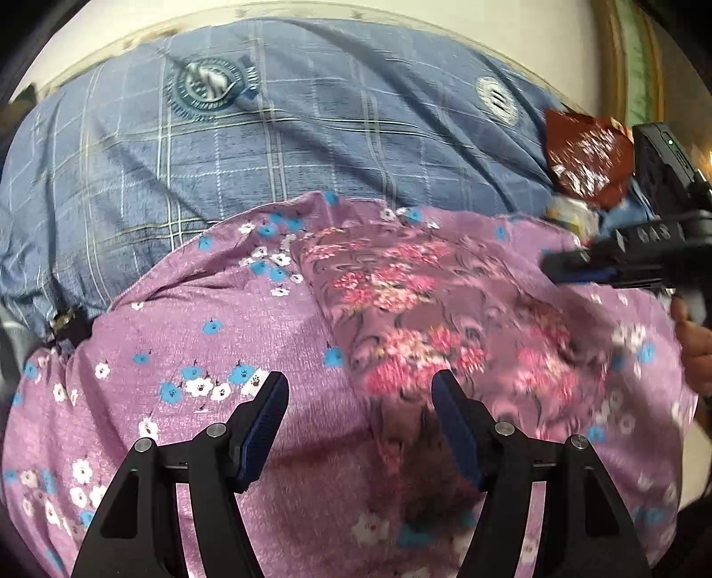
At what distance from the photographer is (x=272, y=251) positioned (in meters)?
0.352

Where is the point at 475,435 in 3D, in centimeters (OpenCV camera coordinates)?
(3.6, 3.9, 7.4)

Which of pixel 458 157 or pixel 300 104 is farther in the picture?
pixel 458 157

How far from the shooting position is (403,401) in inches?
6.09

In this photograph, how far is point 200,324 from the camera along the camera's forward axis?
268 millimetres

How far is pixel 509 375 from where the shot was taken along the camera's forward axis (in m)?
0.176

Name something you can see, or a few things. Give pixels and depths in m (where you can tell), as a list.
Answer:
- small rose-print garment (427, 311): 0.222 m
- red foil wrapper (588, 156)
- blue checked sheet (312, 134): 0.324 m
- larger purple flowered cloth (214, 311): 0.286 m

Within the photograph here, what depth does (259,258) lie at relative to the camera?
34.4 centimetres

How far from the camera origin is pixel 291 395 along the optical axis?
0.198 m

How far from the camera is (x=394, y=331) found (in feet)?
0.659

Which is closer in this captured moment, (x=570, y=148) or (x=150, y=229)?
(x=150, y=229)

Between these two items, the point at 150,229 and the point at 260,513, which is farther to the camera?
the point at 150,229

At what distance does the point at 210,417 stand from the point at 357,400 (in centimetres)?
11.1

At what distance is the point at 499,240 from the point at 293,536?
0.449 metres

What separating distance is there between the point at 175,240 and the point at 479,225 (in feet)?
1.425

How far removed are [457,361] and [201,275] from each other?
30.4 centimetres

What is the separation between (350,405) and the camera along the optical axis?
192 millimetres

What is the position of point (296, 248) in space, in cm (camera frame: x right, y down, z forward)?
(-7.8, -7.5, 35.1)
